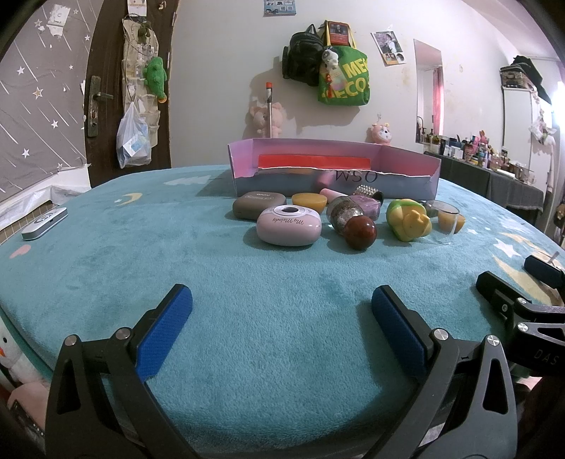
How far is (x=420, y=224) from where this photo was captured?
0.16 meters

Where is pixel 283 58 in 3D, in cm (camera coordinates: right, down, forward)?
(1.9, -100.4, 102.8)

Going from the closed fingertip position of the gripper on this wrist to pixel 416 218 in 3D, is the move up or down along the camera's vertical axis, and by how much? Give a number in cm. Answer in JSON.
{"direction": "up", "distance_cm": 4.0}

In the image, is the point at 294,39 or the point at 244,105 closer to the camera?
the point at 294,39

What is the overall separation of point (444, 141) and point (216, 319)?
1808 millimetres

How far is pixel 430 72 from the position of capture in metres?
2.88

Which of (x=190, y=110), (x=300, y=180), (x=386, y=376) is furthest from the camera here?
(x=190, y=110)

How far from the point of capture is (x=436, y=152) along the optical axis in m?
1.26

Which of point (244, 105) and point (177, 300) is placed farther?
point (244, 105)

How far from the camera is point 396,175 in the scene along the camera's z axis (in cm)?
26.0

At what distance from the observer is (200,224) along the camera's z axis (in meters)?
0.20

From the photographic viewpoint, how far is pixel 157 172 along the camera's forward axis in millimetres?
499

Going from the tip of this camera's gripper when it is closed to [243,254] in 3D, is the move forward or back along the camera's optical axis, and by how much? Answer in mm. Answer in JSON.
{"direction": "forward", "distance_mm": 27}

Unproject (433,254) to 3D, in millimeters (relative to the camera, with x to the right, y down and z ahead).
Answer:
(131, 24, 152)

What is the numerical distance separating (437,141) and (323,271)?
5.618 feet

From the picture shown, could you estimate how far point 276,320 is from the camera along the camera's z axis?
101mm

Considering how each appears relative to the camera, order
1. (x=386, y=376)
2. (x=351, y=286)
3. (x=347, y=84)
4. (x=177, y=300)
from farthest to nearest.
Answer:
(x=347, y=84), (x=351, y=286), (x=177, y=300), (x=386, y=376)

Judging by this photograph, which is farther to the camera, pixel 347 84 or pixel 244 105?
pixel 244 105

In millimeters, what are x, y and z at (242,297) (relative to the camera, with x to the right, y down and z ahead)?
(-21, 40, 116)

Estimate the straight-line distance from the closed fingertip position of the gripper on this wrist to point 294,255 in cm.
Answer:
3.1

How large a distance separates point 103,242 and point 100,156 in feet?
2.57

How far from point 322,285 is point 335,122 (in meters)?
1.38

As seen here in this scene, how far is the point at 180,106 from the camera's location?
118.2 centimetres

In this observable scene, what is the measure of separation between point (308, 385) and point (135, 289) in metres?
0.12

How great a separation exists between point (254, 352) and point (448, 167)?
154.3cm

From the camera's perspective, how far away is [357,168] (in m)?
0.47

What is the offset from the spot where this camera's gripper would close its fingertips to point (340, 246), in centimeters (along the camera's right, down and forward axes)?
(4.8, -1.8, 3.7)
